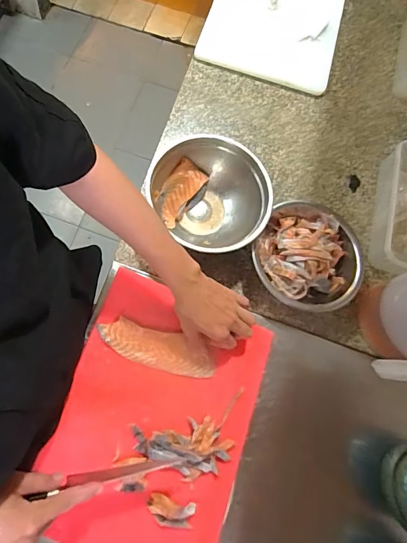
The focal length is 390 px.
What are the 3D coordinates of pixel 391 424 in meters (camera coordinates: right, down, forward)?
(0.295, 0.233, 0.768)

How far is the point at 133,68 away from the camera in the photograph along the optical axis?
186.1 centimetres

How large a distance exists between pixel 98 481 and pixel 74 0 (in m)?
2.303

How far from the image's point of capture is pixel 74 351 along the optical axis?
1.923 feet

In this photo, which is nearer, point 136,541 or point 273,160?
point 136,541

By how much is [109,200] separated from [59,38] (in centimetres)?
190.7

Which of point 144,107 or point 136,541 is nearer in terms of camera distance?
point 136,541

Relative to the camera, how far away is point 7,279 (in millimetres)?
361

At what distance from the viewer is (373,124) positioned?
0.874 metres

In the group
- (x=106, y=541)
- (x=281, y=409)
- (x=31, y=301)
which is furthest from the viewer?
(x=281, y=409)

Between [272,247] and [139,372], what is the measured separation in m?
0.315

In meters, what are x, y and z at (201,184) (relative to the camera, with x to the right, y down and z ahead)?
(-0.007, -0.171, 0.735)

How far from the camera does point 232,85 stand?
83.3 cm

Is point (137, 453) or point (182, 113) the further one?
point (182, 113)

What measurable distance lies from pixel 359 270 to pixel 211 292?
254mm

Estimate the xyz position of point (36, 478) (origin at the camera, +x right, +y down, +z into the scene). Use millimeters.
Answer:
(-210, 244, 511)

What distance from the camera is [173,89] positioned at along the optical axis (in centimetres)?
182.8

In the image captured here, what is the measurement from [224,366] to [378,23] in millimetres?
909

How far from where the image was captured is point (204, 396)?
665 mm

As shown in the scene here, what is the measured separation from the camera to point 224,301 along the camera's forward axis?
0.623 m

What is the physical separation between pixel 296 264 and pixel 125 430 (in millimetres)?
381

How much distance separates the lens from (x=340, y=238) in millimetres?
753

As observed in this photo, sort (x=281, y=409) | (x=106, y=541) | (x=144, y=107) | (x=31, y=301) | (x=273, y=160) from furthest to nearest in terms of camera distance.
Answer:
1. (x=144, y=107)
2. (x=273, y=160)
3. (x=281, y=409)
4. (x=106, y=541)
5. (x=31, y=301)
